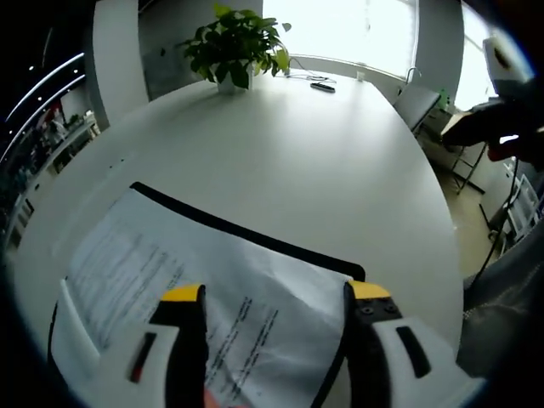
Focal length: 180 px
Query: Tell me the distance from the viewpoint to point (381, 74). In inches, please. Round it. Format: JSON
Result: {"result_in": 52}
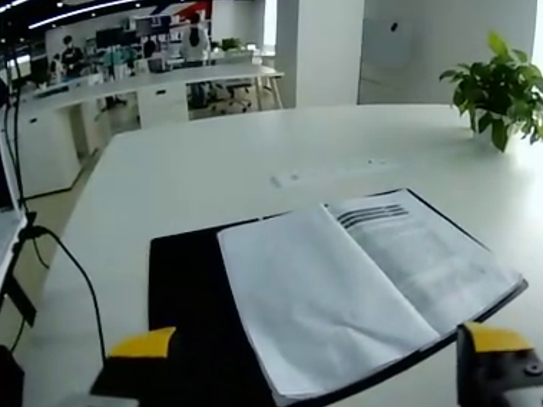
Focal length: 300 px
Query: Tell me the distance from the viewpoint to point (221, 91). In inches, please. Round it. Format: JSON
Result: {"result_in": 173}
